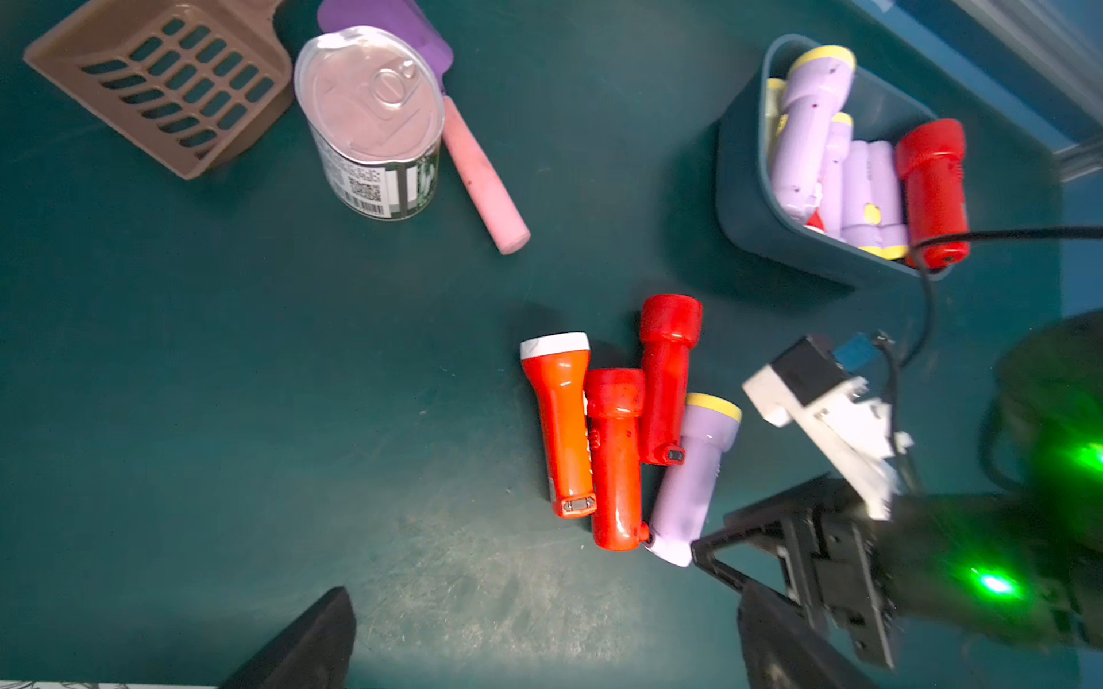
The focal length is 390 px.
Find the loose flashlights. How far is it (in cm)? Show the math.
Pixel: (618, 459)
Opposite edges: (591, 460), (639, 459)
Size in pixels = √((639 - 591)² + (460 - 459)²) = 48 px
True size ≈ 3.4 cm
Depth = focal length · true size / size in pixels = 390 · 3.4 / 48 = 27.6 cm
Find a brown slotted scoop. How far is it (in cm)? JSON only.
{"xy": [166, 82], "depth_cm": 23.4}
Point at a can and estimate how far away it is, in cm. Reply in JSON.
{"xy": [375, 119], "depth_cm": 21.6}
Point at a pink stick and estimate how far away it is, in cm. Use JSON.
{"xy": [484, 178], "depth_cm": 26.7}
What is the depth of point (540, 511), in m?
0.284
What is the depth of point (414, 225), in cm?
27.4
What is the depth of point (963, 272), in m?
0.474
